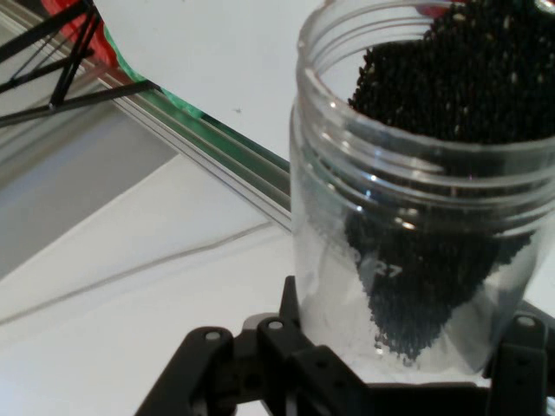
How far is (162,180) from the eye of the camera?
886mm

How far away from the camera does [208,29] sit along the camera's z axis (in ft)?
1.668

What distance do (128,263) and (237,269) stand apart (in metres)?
0.174

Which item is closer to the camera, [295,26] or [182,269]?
[295,26]

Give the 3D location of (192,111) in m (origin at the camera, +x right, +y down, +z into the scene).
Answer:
(-0.138, -0.157, 0.855)

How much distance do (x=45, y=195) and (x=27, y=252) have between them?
13.1 cm

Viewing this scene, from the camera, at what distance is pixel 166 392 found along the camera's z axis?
0.352 feet

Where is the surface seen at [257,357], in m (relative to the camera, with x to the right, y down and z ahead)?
(-0.005, 0.038, 0.134)

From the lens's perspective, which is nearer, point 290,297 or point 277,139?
point 290,297

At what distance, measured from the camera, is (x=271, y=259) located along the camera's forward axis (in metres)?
0.715

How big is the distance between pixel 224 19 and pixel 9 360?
535mm

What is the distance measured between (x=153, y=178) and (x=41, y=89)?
1.221 feet

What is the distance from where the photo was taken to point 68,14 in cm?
84.8

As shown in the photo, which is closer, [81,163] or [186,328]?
[186,328]

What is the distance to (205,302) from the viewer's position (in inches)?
27.34

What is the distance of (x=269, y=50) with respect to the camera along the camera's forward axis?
0.446 metres

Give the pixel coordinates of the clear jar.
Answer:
(416, 217)

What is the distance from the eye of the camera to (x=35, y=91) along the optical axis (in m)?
1.077
